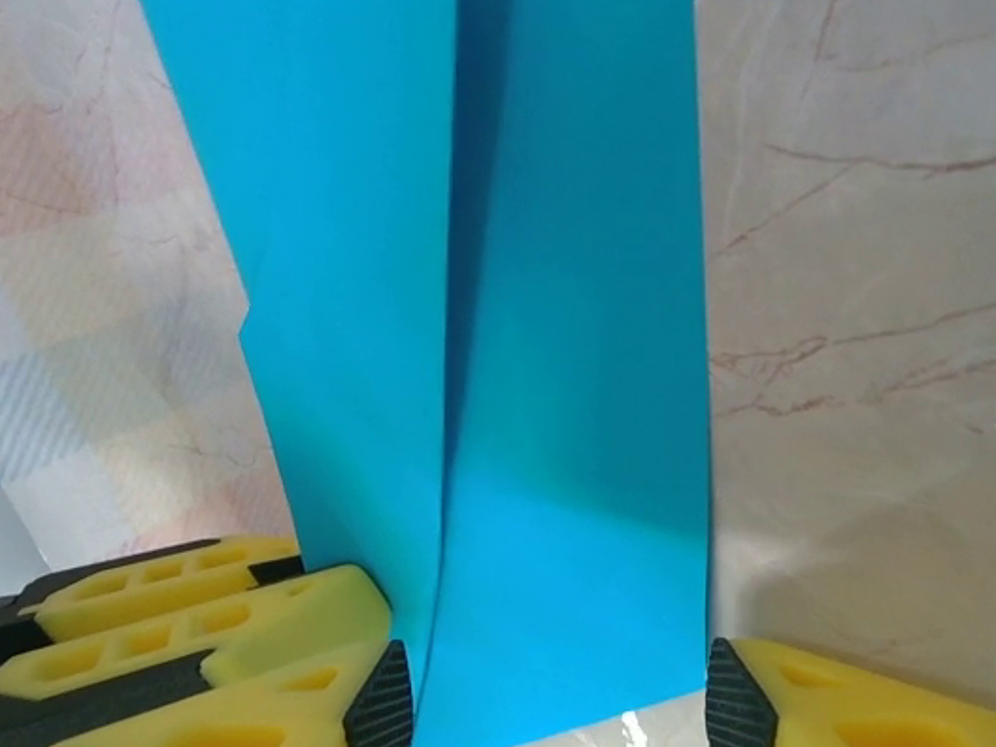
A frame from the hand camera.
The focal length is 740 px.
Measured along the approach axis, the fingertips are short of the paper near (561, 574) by 0.8 inches.
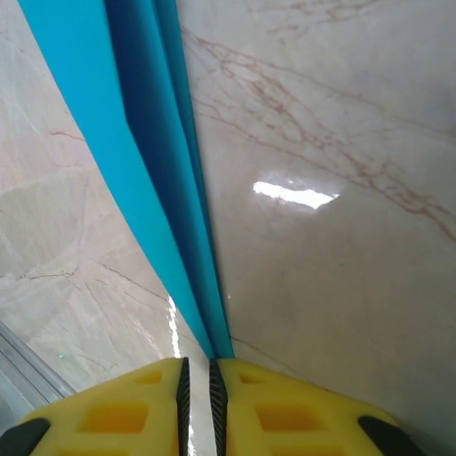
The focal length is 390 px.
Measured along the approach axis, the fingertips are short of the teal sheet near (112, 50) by 0.3 inches.
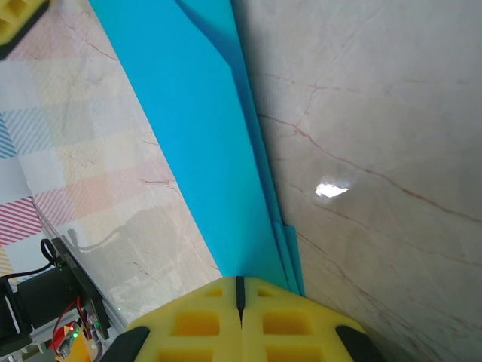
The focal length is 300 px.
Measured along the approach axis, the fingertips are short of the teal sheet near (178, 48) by 0.5 inches.
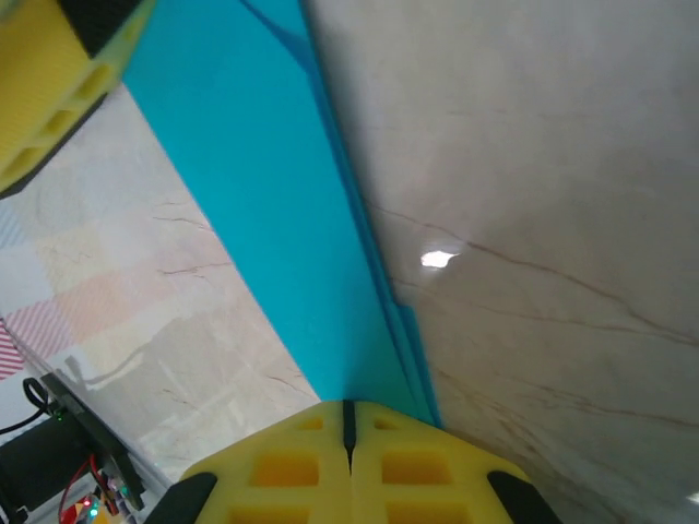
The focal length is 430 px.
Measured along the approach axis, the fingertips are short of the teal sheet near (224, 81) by 0.7 inches.
